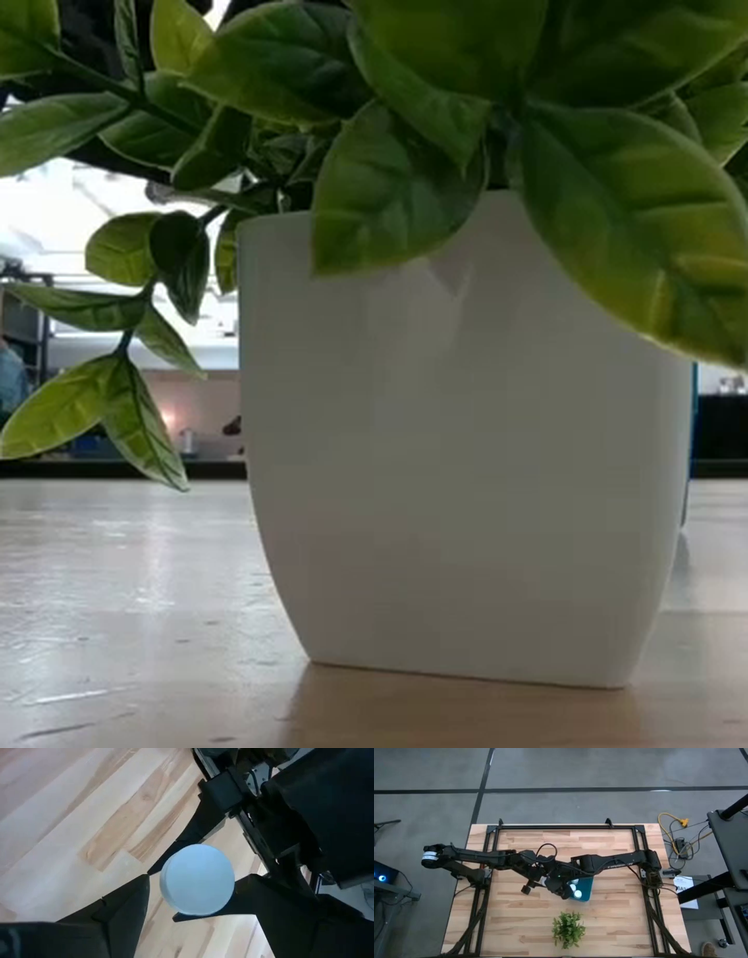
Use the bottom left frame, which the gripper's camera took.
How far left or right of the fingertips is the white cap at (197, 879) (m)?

The lateral offset of the white cap at (197, 879) from the gripper fingertips is 0.005 m left.

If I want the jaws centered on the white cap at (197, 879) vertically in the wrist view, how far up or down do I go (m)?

Measured in the wrist cam image, the white cap at (197, 879)'s vertical distance from the end effector's aim line is 0.009 m up.

